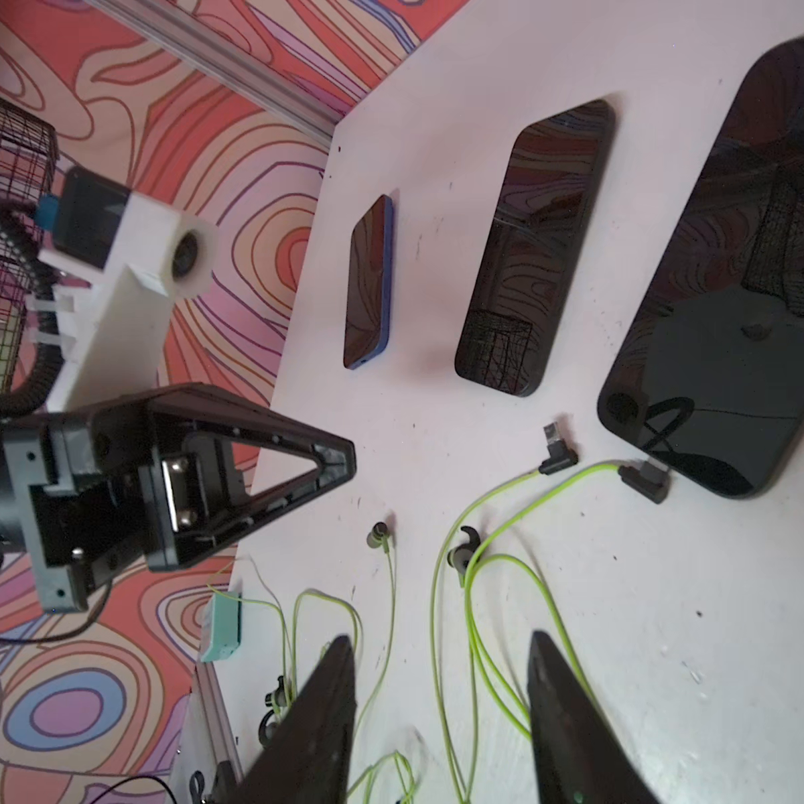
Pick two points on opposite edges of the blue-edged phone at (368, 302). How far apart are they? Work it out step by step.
True size ≈ 15.2 cm
Opposite edges: (365, 362), (375, 203)
Size in the image = √((375 − 365)² + (362 − 203)²) = 159 px
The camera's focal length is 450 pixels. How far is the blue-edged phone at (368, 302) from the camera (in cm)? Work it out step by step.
Depth = focal length × true size ÷ size in the image = 450 × 15.2 ÷ 159 = 43.0 cm
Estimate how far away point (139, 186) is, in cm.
56.1
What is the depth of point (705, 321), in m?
0.174
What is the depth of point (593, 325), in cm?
22.4
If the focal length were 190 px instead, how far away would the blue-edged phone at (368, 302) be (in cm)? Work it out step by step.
Depth = focal length × true size ÷ size in the image = 190 × 15.2 ÷ 159 = 18.2 cm
